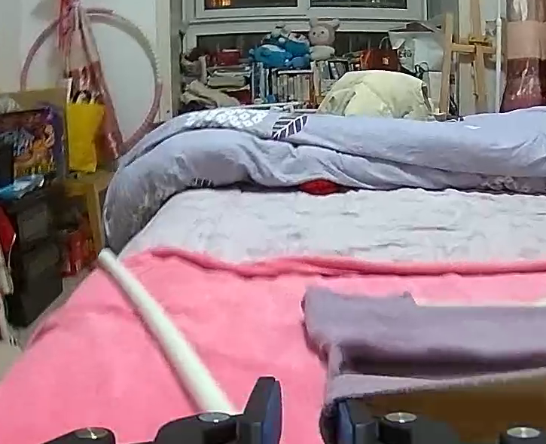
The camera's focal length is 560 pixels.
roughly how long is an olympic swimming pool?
50 metres
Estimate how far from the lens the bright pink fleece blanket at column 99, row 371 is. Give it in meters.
0.40
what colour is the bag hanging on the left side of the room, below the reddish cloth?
that bag is yellow.
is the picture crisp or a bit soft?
a bit soft and grainy
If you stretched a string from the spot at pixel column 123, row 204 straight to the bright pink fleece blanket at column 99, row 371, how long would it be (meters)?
0.87
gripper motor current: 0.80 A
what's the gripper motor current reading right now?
the gripper motor current is 0.80 A.
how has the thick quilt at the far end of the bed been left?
it's bunched up in a loose pile across the bed.
